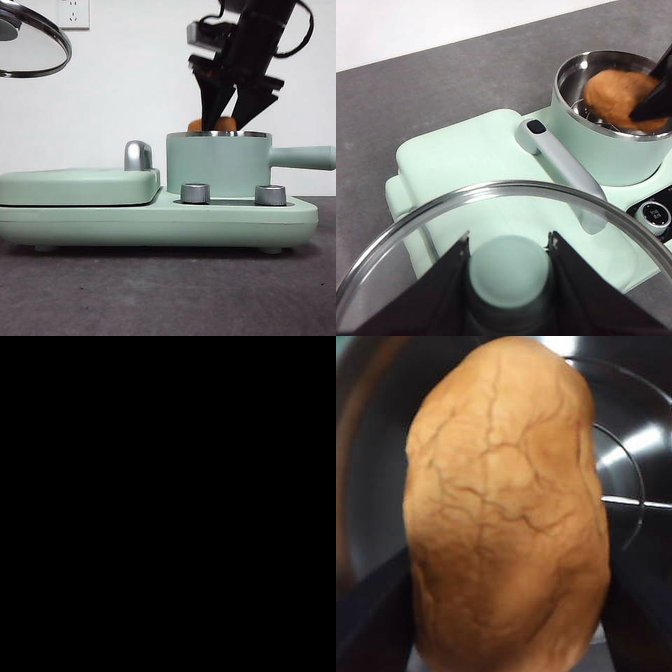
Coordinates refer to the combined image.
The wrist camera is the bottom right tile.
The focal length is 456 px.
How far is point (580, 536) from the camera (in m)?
0.101
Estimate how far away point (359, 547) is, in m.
0.134
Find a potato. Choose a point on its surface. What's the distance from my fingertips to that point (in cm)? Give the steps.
Where the fingertips would meet: at (511, 554), depth ≈ 12.3 cm
Potato: at (505, 507), depth ≈ 9.8 cm
Ahead = object depth − fingertip depth = 9.8 − 12.3 = -2.5 cm
Right of the fingertips ≈ -0.2 cm
Down from the fingertips ≈ -1.6 cm
Straight-line distance = √(ahead² + right² + down²) = √((-2.5)² + (-0.2)² + (-1.6)²) = 3.0 cm
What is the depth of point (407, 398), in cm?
14.3
